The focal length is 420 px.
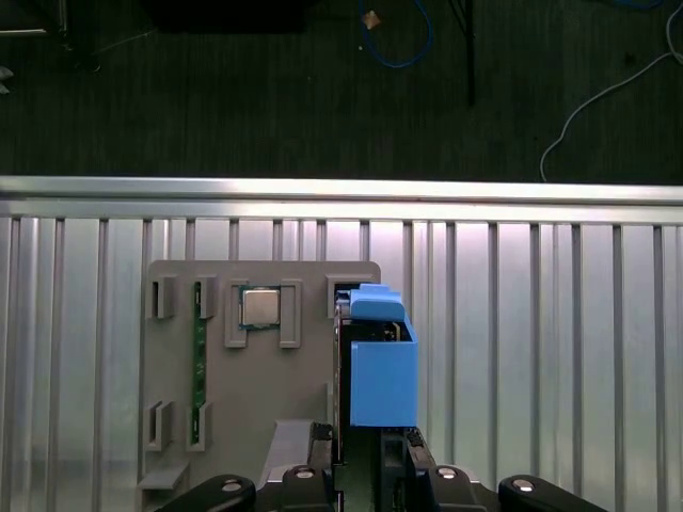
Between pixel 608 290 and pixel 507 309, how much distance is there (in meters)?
0.098

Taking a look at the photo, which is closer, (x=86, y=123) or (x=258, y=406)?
(x=258, y=406)

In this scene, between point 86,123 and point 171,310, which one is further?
point 86,123

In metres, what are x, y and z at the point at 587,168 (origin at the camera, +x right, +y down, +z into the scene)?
(0.737, -0.278, 1.254)

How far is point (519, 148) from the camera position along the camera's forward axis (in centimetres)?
124.6

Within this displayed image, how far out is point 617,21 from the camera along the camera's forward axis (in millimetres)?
1283

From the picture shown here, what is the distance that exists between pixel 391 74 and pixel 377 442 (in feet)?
4.159

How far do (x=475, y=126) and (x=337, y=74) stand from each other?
0.433m

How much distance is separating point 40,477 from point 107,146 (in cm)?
106.0

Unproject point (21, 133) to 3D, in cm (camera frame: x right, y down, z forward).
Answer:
(-91.7, -36.4, 119.7)

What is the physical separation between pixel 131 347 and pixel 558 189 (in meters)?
0.414

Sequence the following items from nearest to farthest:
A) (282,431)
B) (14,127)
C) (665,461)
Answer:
(282,431) → (665,461) → (14,127)

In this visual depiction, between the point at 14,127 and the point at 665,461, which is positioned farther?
the point at 14,127

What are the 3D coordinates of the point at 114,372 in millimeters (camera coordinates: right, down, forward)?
(-201, 99, 371)

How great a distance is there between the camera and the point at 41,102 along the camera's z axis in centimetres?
120.1

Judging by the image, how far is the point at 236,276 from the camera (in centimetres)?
37.2

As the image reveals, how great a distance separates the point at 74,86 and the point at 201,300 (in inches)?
47.23

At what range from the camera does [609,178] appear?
4.122 ft

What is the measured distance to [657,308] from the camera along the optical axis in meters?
0.389

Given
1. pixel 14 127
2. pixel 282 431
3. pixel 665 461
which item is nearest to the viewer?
pixel 282 431

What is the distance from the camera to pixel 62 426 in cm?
36.9

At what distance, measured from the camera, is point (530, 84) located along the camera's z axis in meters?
1.259

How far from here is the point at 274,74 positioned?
1.220 meters
